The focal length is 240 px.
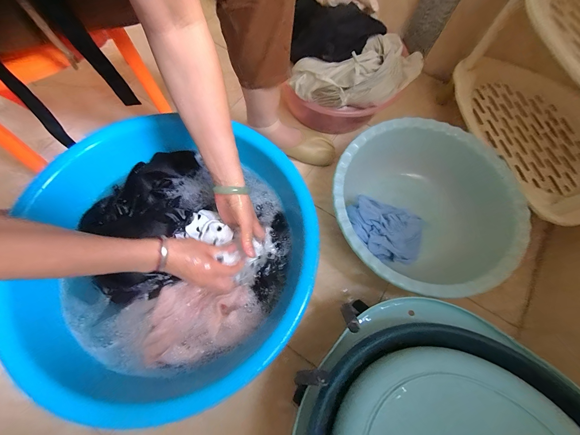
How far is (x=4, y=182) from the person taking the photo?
22.30 inches

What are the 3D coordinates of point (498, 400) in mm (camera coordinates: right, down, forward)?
(237, 208, 278)

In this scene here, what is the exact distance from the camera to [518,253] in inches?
18.53

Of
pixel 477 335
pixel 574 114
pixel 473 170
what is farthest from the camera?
pixel 574 114

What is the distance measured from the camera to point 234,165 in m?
0.384

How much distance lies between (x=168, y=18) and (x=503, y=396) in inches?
22.35

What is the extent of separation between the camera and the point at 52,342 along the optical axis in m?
0.362

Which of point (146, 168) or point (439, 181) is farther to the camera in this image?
point (439, 181)

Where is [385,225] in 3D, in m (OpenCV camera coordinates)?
(0.198, 0.016, 0.508)

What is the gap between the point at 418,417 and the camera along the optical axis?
28.3 cm

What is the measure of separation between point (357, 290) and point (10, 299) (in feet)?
1.902

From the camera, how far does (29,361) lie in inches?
12.71

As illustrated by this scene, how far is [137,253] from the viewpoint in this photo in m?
0.337

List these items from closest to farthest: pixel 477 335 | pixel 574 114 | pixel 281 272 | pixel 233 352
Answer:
pixel 477 335
pixel 233 352
pixel 281 272
pixel 574 114

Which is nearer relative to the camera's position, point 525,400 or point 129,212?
point 525,400

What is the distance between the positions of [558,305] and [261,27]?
0.734 meters

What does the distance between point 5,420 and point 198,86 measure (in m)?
0.665

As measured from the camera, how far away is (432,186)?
0.586 meters

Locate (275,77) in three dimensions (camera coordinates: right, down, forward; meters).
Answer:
(-0.026, -0.252, 0.438)

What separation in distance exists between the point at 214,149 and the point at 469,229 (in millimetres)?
549

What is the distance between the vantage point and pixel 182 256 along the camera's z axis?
1.215 ft

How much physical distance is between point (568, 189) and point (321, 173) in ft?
1.790

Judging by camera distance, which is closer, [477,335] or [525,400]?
[525,400]
